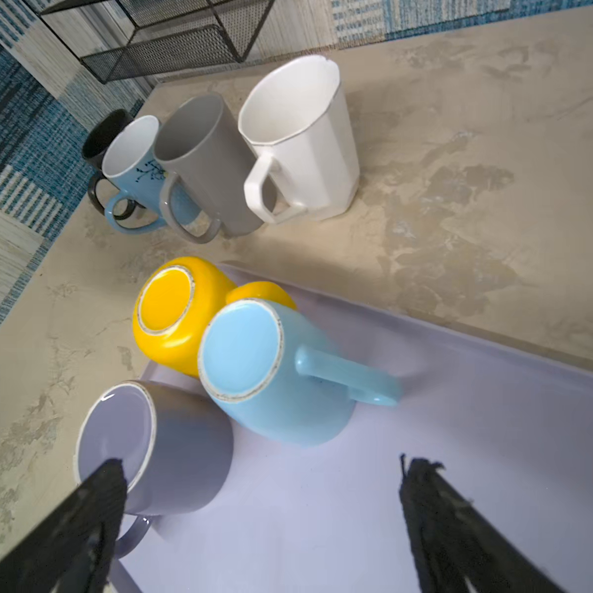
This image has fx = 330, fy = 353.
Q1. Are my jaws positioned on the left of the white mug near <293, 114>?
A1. Yes

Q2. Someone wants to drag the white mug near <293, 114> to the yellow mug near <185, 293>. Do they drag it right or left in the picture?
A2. Left

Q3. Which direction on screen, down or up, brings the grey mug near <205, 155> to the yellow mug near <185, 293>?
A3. Down

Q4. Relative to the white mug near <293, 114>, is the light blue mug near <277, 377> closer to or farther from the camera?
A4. Closer

